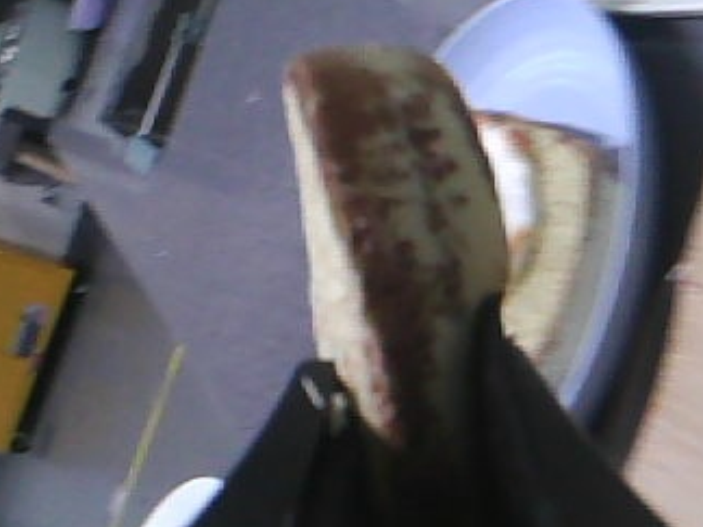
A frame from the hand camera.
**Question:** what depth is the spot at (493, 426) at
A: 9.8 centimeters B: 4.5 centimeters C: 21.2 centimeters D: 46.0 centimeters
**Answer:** A: 9.8 centimeters

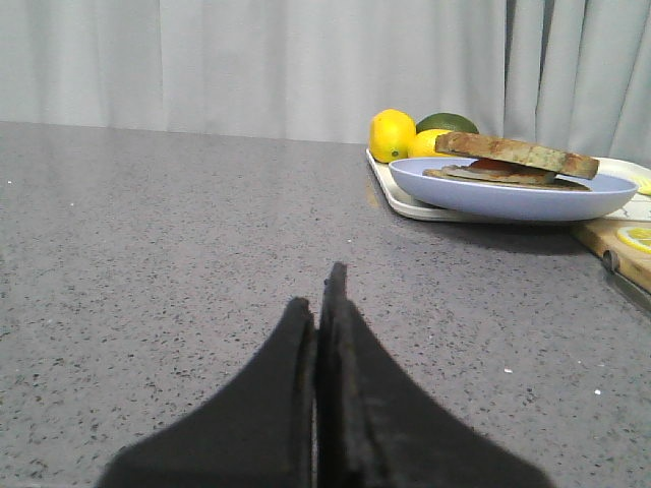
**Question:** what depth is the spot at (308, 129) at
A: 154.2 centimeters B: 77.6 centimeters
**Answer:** B: 77.6 centimeters

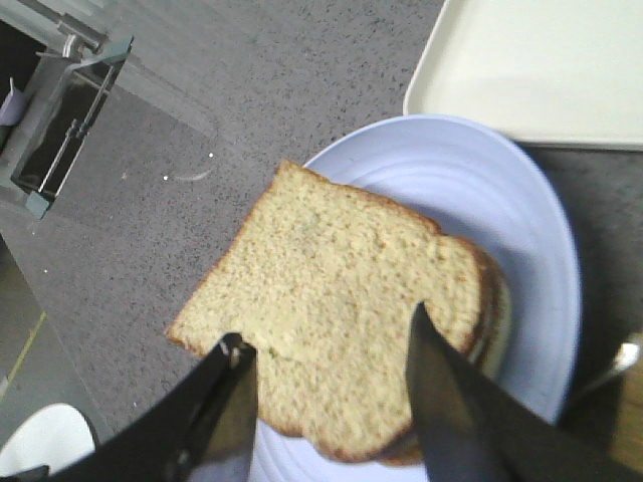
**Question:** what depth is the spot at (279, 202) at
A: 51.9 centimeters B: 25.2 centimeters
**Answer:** B: 25.2 centimeters

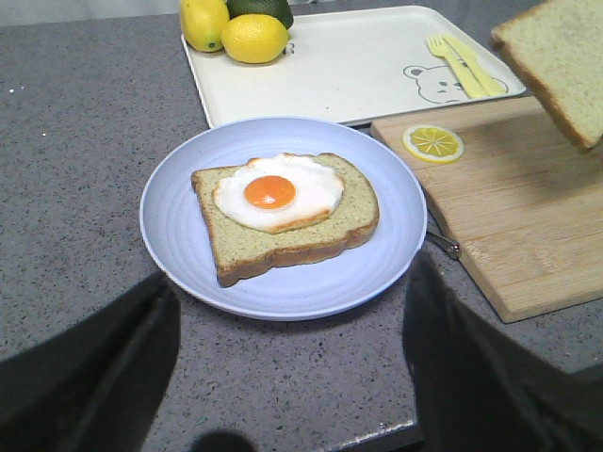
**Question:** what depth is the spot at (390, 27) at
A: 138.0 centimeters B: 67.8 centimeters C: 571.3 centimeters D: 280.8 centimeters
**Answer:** B: 67.8 centimeters

